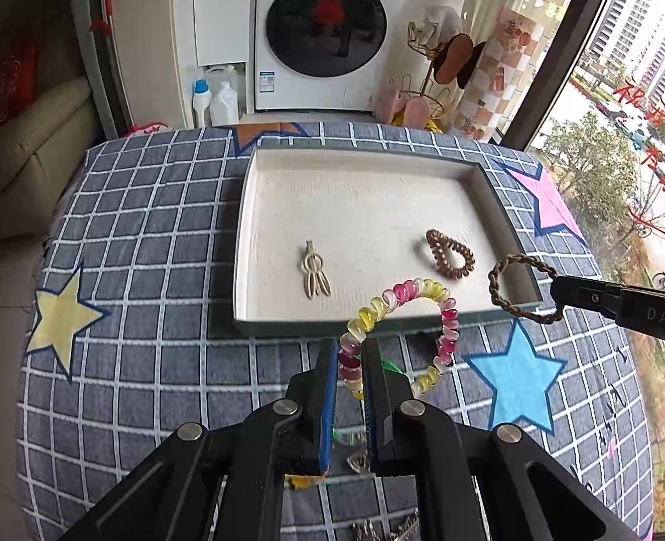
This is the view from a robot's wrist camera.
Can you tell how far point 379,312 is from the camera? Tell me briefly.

Depth: 13.0 cm.

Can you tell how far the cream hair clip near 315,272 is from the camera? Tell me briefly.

Depth: 28.1 cm.

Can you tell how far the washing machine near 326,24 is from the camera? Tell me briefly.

Depth: 94.7 cm.

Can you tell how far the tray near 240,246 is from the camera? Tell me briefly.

Depth: 26.3 cm.

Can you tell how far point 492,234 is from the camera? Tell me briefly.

Depth: 31.6 cm.

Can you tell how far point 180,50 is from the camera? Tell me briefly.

Depth: 80.0 cm.

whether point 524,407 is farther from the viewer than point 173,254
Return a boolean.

false

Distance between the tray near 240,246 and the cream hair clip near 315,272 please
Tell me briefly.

Looks like 7.1 cm.

